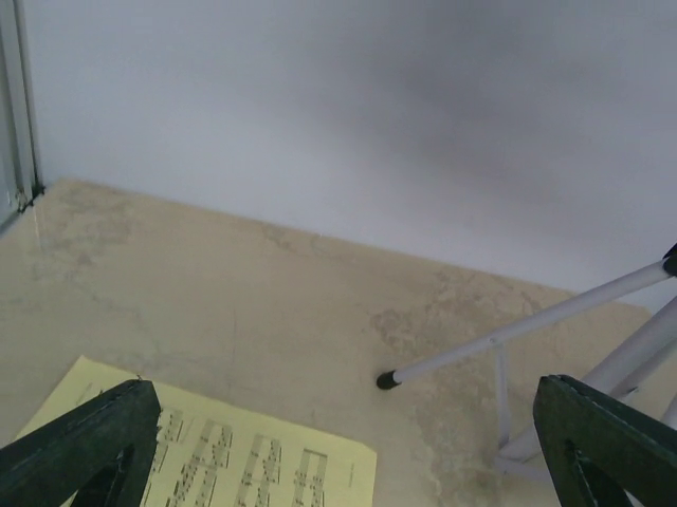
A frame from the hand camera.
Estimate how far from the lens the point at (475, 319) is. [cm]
64
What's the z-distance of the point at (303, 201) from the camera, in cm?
63
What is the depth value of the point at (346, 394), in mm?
452
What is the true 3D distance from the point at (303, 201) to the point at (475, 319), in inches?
13
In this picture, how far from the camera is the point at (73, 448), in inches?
3
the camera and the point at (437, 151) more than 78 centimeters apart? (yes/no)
No.
